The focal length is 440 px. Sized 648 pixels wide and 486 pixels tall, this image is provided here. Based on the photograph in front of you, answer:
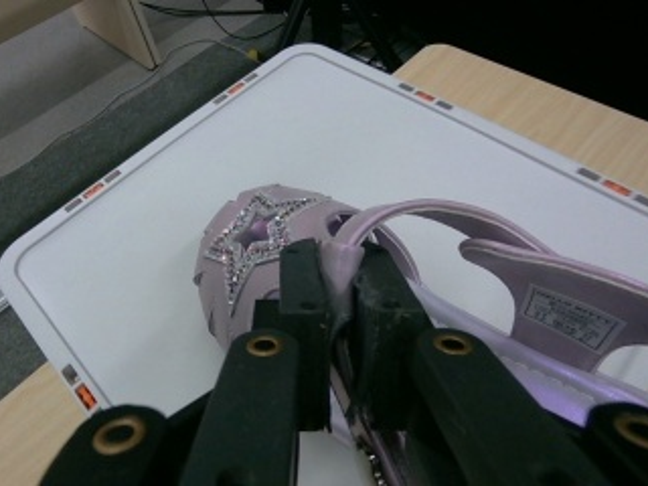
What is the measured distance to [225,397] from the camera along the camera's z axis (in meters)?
0.06

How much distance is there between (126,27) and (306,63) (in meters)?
2.07

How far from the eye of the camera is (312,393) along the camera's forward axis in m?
0.08

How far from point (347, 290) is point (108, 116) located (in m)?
2.04

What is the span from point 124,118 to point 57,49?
2.452ft

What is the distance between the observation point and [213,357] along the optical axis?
187 millimetres

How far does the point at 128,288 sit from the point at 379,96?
184 mm

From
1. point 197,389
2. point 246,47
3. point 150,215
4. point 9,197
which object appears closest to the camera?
point 197,389

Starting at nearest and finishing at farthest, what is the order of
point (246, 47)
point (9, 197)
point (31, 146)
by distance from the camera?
1. point (9, 197)
2. point (31, 146)
3. point (246, 47)

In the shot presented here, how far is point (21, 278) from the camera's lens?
221mm

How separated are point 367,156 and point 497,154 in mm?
69

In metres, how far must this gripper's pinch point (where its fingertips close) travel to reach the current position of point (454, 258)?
0.11

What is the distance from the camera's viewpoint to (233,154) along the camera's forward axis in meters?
0.26

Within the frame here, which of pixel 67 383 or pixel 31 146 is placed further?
pixel 31 146

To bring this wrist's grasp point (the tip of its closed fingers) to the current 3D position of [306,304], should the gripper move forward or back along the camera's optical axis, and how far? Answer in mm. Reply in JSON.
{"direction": "back", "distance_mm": 31}

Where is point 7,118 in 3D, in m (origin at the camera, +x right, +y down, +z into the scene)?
(-1.411, -0.555, 1.855)

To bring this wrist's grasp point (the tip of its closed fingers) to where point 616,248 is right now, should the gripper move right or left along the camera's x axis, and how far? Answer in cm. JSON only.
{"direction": "right", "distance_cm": 12.9}

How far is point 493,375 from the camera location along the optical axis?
0.06 metres

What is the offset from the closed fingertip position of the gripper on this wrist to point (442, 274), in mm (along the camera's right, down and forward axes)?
(52, 7, 93)

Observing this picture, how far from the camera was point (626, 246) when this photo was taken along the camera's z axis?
206mm

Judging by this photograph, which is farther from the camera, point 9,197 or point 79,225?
point 9,197

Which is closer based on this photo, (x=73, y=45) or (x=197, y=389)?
(x=197, y=389)

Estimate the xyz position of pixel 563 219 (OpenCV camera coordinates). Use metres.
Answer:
(0.114, -0.011, 0.216)

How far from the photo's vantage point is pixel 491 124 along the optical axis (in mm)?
251

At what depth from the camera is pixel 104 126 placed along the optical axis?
179.2 centimetres

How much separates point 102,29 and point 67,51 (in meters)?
0.21

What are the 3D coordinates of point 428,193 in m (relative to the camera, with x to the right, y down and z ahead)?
(0.053, -0.026, 0.231)
